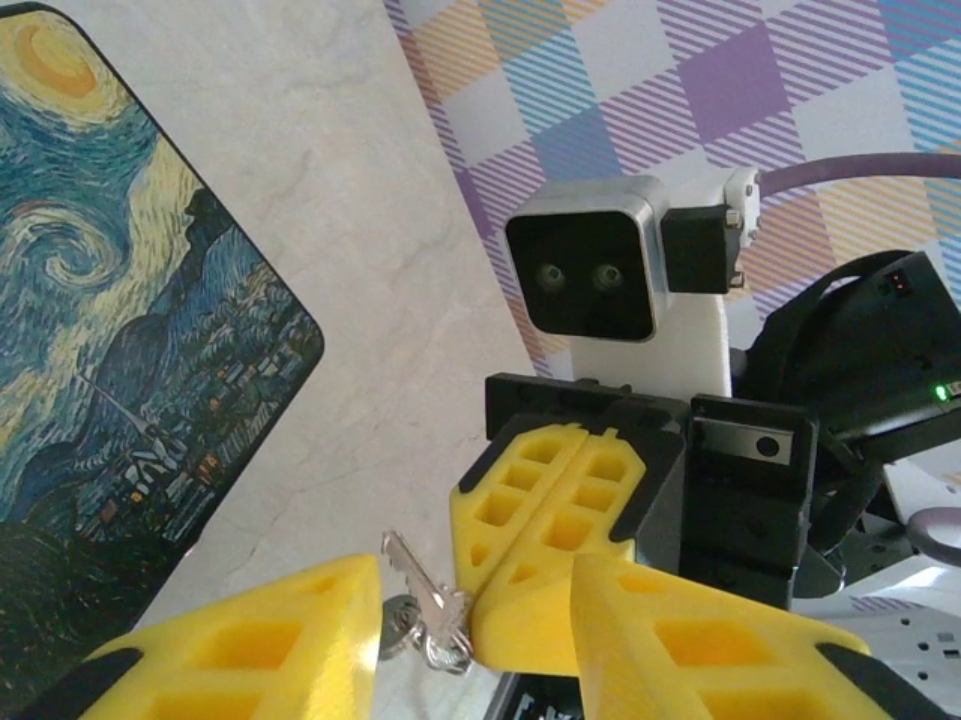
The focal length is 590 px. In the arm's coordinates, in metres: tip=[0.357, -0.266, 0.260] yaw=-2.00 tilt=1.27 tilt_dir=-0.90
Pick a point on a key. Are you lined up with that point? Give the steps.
Key: at (445, 645)
Going straight down, the gripper lands at: (23, 650)
Error right in the picture ≈ 0.026 m
Error up in the picture ≈ -0.004 m
Picture right, in the arm's axes = (cos(yaw), sin(yaw)) = (cos(-2.00), sin(-2.00)) = (-0.416, -0.909)
Picture up, in the arm's axes = (-sin(yaw), cos(yaw)) = (0.909, -0.416)
Move = error right * picture right + error up * picture up = 0.026 * (-0.416, -0.909) + (-0.004) * (0.909, -0.416) = (-0.014, -0.022) m
New position = tip + move = (0.357, -0.266) + (-0.014, -0.022) = (0.343, -0.288) m
Length of the move = sqrt((-0.014)^2 + (-0.022)^2) = 0.026 m
Lined up (within 0.02 m)? 0.026 >= 0.02, so no
